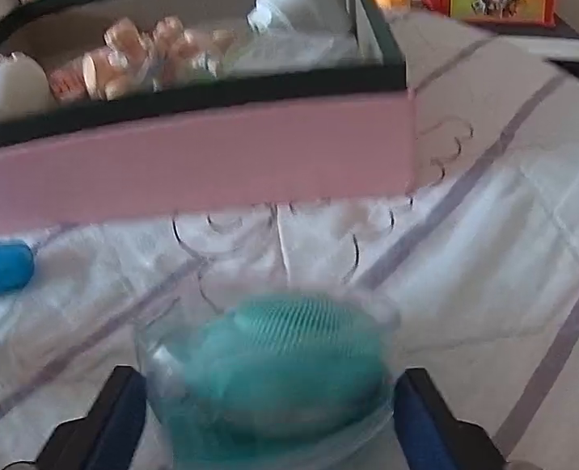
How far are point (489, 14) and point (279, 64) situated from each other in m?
1.095

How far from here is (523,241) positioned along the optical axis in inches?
6.74

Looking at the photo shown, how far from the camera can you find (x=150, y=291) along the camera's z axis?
178 millimetres

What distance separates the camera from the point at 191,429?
99 millimetres

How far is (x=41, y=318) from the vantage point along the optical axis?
0.571ft

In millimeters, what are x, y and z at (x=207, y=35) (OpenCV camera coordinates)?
(-40, -101, 235)

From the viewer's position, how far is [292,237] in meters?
0.189

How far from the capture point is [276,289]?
0.561 ft

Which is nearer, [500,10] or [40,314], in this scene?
[40,314]

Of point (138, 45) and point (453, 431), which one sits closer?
point (453, 431)

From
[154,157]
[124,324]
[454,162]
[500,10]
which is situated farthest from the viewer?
[500,10]

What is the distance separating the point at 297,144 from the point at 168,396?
0.112 m

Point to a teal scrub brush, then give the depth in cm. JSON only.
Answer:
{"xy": [289, 346], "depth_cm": 10.2}

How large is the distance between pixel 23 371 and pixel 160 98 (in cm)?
11.1

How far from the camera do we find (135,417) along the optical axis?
0.333 feet

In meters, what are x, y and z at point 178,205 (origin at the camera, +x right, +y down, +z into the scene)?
(-0.046, -0.012, 0.205)

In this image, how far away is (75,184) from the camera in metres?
0.197

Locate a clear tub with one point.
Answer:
(276, 411)

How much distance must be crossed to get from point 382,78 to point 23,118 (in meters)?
0.140
